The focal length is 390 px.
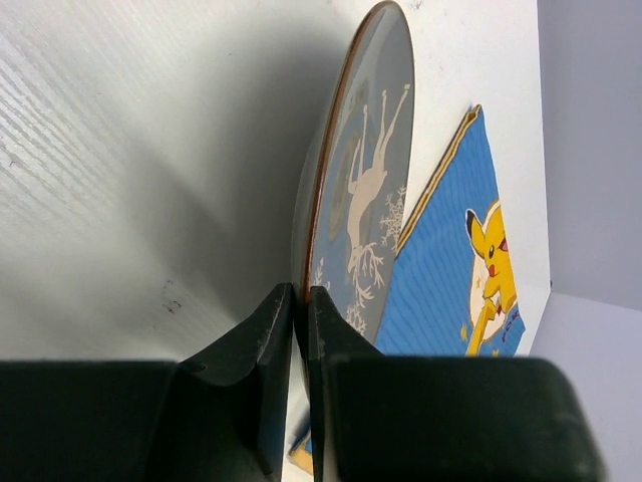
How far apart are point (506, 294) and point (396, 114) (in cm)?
46.9

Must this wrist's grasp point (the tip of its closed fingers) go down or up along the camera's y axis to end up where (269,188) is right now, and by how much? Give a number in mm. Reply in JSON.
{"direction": "up", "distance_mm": 48}

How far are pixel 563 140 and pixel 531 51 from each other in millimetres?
225

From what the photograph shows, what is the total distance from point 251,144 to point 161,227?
6.1 cm

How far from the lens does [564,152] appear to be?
2.218 ft

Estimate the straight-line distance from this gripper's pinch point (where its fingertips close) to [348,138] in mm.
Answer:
78

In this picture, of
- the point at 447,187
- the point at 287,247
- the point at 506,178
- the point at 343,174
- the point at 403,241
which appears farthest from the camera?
the point at 506,178

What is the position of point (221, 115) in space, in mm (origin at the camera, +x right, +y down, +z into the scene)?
(-44, -60, 180)

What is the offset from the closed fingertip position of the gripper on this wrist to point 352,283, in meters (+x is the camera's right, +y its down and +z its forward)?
(0.026, 0.004, 0.081)

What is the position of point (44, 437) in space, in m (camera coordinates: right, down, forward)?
(-0.021, 0.015, 0.030)

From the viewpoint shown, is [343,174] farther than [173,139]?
Yes

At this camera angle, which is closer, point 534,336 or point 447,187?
point 447,187

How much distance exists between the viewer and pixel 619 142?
610 mm

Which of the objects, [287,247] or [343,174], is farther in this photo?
[287,247]

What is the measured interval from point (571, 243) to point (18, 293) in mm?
946

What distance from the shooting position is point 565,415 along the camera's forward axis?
0.101ft

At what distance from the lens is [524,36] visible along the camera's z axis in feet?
1.54

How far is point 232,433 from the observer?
2.37 inches

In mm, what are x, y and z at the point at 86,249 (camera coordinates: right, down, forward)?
(-87, 1, 147)

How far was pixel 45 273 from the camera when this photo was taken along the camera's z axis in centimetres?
13.8

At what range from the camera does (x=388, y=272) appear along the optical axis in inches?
11.46

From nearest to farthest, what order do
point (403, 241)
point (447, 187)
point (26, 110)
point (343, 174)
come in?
point (26, 110) < point (343, 174) < point (403, 241) < point (447, 187)

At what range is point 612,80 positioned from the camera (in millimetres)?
550

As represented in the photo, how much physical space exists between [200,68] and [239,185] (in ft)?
0.18

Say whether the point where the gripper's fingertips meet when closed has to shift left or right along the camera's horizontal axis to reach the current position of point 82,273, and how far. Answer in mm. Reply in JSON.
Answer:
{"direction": "left", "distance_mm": 83}

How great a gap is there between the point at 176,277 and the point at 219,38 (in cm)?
10.8

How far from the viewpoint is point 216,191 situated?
0.606 feet
